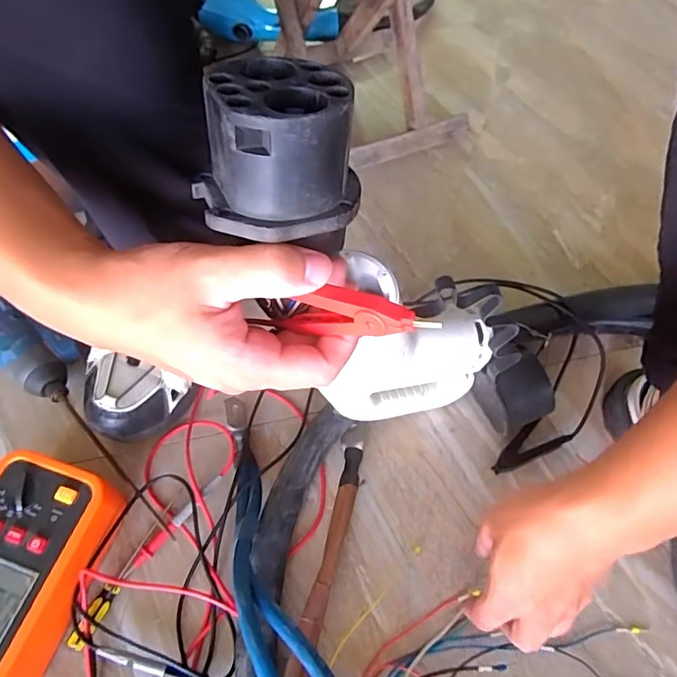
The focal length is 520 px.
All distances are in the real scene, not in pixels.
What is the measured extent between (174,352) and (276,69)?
13.6 cm

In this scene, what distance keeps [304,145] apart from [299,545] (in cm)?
35.2

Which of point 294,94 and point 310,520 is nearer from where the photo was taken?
point 294,94

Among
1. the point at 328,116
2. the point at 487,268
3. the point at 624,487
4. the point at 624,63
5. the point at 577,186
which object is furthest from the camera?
the point at 624,63

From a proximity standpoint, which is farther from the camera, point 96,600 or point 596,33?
point 596,33

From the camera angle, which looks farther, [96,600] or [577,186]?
[577,186]

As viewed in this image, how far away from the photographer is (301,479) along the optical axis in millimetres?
445

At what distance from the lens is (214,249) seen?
0.754 feet

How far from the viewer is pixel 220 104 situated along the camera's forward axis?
0.203m

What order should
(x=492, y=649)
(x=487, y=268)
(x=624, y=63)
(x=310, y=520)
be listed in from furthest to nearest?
1. (x=624, y=63)
2. (x=487, y=268)
3. (x=310, y=520)
4. (x=492, y=649)

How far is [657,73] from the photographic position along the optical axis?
79.4cm

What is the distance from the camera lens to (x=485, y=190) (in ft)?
2.201

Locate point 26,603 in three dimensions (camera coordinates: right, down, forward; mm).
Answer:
(-230, 195, 372)

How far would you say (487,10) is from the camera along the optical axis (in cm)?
88.1

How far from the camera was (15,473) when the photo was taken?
1.379 feet

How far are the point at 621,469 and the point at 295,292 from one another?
18.8 centimetres

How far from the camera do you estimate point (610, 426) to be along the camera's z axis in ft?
1.621

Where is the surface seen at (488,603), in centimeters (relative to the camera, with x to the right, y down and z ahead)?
(10.0, 17.8, 34.5)

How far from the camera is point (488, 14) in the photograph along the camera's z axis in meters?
0.877

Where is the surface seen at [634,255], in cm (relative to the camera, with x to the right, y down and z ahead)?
(34.4, -9.6, 61.3)

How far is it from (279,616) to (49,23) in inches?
13.93

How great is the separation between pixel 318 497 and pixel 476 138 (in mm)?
535

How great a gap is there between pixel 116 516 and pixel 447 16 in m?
0.889
